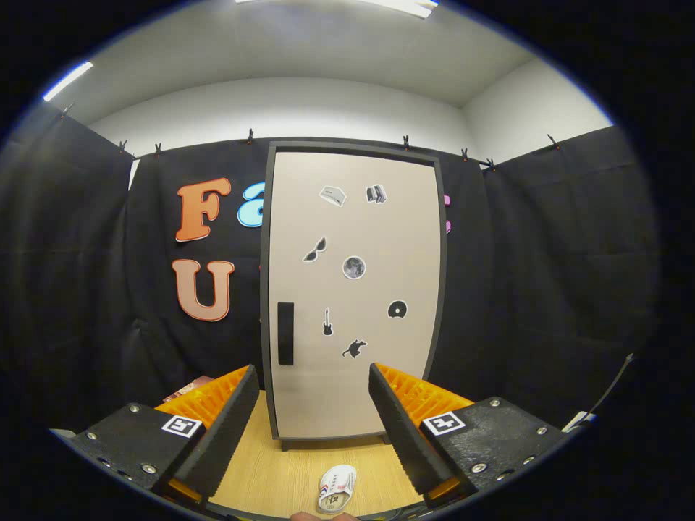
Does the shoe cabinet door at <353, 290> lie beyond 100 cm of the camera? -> No
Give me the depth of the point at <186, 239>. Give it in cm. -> Looks like 88.1 cm.
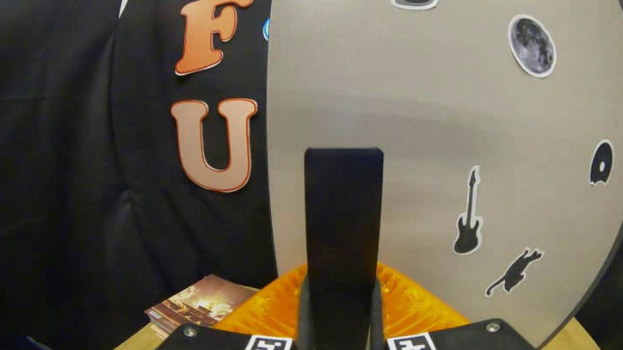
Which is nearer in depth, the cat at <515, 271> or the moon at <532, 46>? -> It looks like the moon is nearer.
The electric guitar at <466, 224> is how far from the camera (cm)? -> It's about 16.1 cm away.
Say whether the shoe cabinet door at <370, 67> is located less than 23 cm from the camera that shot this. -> Yes
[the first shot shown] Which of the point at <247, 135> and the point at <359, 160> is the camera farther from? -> The point at <247, 135>, by depth.
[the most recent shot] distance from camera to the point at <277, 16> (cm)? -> The point at <277, 16> sits about 14.4 cm away.
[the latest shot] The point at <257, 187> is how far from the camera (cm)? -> Depth: 77.8 cm.
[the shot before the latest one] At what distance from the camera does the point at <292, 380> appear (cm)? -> I'd say 42.2 cm.
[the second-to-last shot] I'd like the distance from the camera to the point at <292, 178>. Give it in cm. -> I'd estimate 42.8 cm.
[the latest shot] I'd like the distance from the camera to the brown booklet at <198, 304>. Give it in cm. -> 57.4 cm or so.
